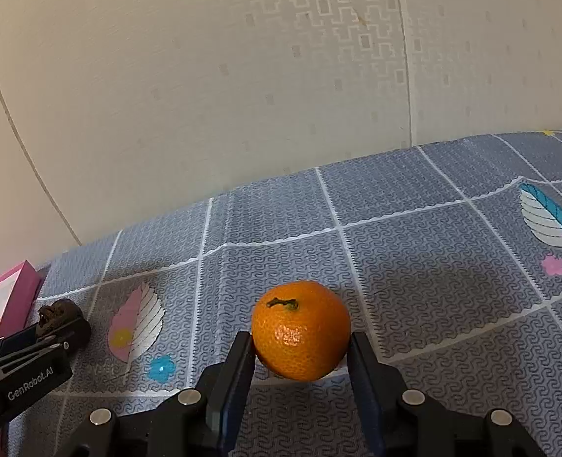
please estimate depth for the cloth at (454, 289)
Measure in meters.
0.147m or so.
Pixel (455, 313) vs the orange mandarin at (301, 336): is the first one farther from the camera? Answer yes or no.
yes
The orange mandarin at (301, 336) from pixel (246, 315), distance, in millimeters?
About 72mm, straight-line.
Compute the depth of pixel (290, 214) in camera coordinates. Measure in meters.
I'd estimate 0.235m.
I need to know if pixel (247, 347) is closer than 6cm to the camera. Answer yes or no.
no
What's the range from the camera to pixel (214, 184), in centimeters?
Approximately 29.0cm.
